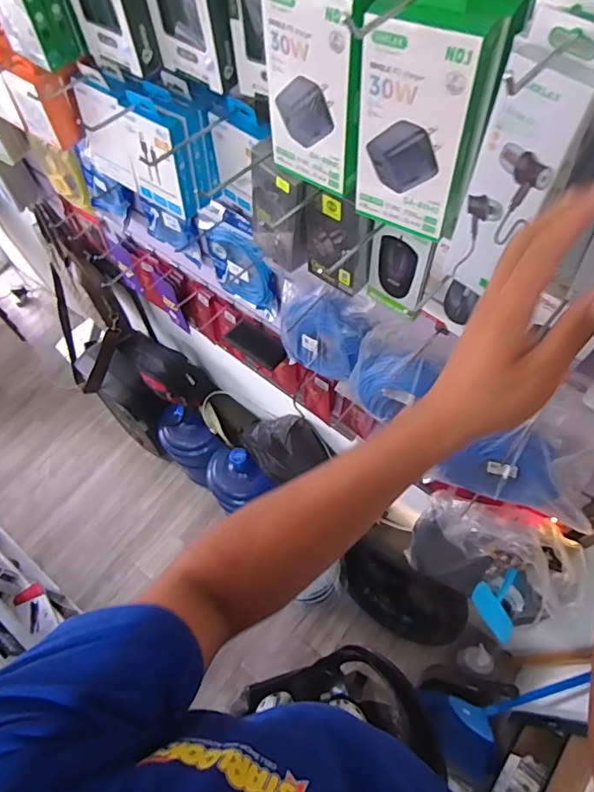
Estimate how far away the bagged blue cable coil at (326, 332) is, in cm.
86.7
